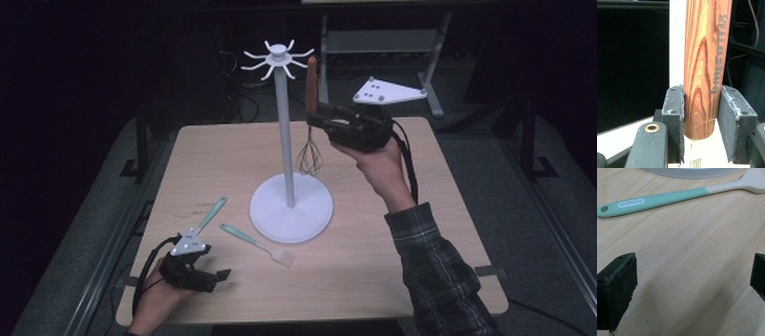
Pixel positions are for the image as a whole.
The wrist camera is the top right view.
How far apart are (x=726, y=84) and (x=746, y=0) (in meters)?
0.68

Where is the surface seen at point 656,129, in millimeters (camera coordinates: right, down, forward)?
(-9, 18, 71)

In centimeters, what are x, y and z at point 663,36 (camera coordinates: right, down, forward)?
(-11.3, -31.3, 118.0)

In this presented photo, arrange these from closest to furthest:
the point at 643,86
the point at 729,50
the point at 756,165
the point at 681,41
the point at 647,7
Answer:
the point at 756,165 → the point at 681,41 → the point at 647,7 → the point at 643,86 → the point at 729,50

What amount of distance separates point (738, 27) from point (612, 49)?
93.1cm

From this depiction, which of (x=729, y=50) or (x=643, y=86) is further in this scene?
(x=729, y=50)

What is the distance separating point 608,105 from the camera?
3.751 feet

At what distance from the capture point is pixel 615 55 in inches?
41.47

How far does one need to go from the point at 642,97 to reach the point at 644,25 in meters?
0.48

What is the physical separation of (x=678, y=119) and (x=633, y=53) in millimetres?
1095

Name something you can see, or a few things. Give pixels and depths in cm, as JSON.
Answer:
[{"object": "wood-grain handle", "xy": [707, 61], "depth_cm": 9.1}]

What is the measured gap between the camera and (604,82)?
1079mm

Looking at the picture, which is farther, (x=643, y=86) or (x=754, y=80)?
(x=754, y=80)

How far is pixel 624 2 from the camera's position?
3.042 feet

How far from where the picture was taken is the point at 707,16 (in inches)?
3.28

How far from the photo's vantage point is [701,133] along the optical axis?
114mm

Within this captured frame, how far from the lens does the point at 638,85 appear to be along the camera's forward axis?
1.22 metres

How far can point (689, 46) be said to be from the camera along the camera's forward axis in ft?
0.30
